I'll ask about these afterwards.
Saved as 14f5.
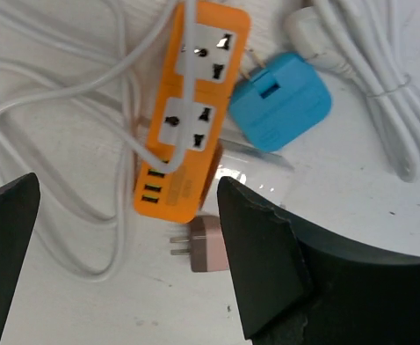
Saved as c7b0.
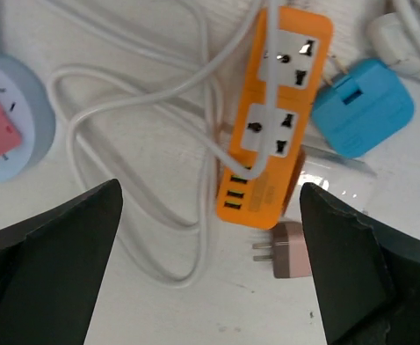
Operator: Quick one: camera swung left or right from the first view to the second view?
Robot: Left
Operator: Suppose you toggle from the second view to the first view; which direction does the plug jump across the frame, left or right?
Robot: Left
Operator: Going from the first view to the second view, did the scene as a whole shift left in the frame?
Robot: No
